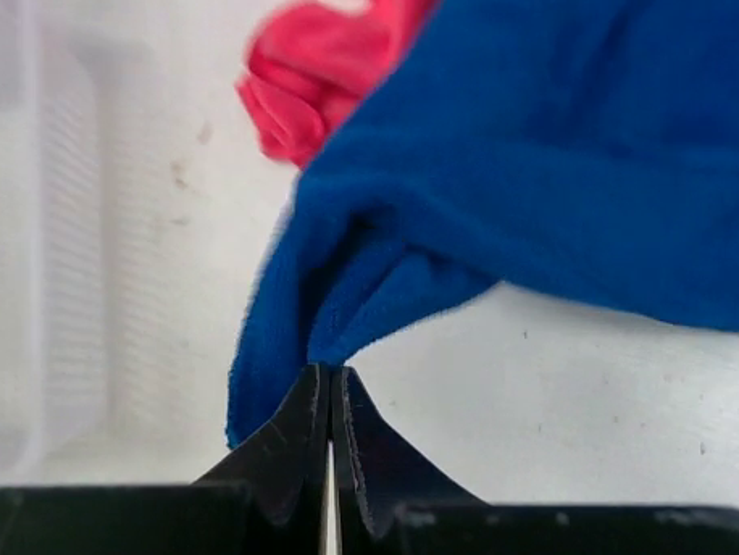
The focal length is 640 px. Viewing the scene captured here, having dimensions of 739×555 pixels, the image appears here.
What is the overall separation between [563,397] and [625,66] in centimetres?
18.6

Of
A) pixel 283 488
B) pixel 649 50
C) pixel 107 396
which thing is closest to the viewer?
pixel 283 488

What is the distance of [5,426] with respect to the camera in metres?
0.49

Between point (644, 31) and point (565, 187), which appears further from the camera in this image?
point (644, 31)

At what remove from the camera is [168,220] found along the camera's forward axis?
1.527ft

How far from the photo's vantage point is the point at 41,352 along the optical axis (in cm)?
36.0

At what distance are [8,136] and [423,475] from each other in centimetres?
56.2

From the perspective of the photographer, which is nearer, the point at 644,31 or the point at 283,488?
the point at 283,488

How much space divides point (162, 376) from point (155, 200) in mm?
132

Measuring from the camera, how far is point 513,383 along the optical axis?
0.37m

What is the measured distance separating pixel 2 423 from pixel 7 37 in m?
0.30

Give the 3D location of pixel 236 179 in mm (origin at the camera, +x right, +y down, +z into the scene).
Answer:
(-95, -69, 450)

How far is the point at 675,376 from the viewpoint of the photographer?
34.3 centimetres

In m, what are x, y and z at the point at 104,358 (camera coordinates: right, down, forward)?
(-0.195, 0.060, 0.454)

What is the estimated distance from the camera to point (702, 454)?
1.094ft

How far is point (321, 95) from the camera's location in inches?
16.46

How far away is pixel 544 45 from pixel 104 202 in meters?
0.34

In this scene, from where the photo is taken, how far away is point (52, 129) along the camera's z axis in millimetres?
408

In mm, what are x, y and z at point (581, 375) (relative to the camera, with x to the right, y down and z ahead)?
(118, 55, 358)

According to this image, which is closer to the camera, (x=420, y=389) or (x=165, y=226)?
(x=420, y=389)

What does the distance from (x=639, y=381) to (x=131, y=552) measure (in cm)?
35.7

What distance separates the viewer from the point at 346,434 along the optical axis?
0.334ft

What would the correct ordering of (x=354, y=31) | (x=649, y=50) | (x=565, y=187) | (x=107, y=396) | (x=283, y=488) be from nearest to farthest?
(x=283, y=488) → (x=565, y=187) → (x=649, y=50) → (x=354, y=31) → (x=107, y=396)
